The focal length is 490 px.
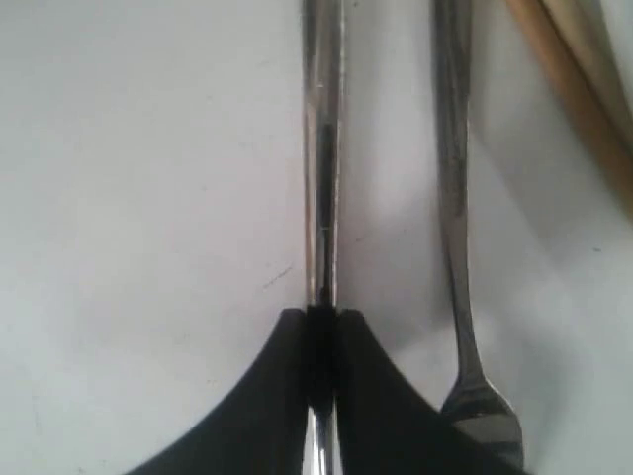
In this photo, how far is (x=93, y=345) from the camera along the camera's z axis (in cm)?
12.3

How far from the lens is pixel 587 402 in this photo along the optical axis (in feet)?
0.444

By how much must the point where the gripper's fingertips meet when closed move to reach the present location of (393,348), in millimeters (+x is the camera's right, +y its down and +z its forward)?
(19, 3, 9)

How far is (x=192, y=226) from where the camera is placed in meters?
0.122

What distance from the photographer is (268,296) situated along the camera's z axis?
0.125m

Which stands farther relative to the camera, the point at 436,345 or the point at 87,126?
the point at 87,126

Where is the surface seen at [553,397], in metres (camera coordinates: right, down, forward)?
(0.065, 0.049, 0.134)

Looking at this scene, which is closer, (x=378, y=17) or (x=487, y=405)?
(x=487, y=405)

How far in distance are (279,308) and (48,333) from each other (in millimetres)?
57

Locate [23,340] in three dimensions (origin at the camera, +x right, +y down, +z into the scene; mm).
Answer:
(-72, 31, 121)

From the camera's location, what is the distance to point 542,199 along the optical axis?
129mm

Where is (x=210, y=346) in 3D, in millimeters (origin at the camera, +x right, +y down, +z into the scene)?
(-21, 26, 96)

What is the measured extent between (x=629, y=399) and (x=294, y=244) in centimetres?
10.3

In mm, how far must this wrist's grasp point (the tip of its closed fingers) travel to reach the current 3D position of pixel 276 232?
30

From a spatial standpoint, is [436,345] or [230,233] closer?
[436,345]

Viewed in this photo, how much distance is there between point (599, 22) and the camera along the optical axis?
0.116 metres

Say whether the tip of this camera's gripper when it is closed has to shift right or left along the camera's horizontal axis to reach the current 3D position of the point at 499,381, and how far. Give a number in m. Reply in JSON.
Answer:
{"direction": "right", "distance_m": 0.030}

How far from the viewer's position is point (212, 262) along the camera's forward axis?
0.124 metres

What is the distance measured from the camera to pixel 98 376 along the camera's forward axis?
4.85 inches

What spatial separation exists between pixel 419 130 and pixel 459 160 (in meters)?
0.013

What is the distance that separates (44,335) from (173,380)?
56 millimetres

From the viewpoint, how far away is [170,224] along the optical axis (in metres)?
0.122

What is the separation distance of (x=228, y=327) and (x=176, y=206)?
3.3 centimetres

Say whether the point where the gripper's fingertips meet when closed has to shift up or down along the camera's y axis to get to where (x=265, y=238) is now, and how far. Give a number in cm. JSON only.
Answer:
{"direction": "up", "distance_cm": 2.6}
